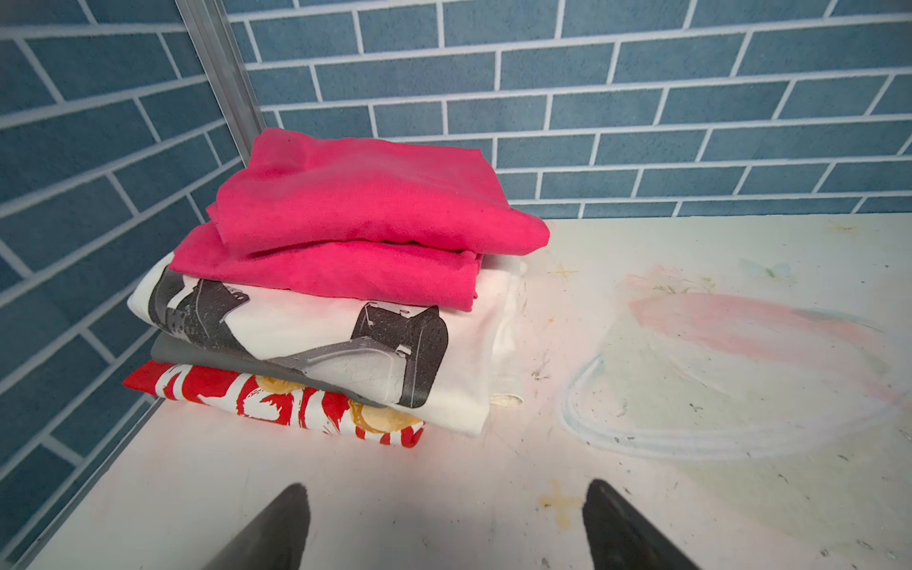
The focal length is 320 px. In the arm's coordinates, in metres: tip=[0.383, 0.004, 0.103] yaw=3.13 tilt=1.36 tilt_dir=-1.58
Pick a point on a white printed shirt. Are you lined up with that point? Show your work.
White printed shirt: at (295, 321)
Going straight down, the gripper lands: below the image
Gap right in the image: about -0.094 m
Gap up in the image: about 0.114 m
Image right, in the arm's axes = (cos(yaw), sin(yaw)) = (cos(3.13), sin(3.13)) = (-1.000, 0.012)
Image up, in the arm's axes = (-sin(yaw), cos(yaw)) = (-0.012, -1.000)
Move = gap right * image right + gap up * image up = -0.094 * (-1.000, 0.012) + 0.114 * (-0.012, -1.000) = (0.093, -0.115) m
Goal = tip + move = (0.383, 0.004) + (0.093, -0.115) = (0.476, -0.111) m
Distance to move = sqrt(0.093^2 + (-0.115)^2) = 0.148 m
Lined up (within 0.02 m)? 0.148 >= 0.02, so no
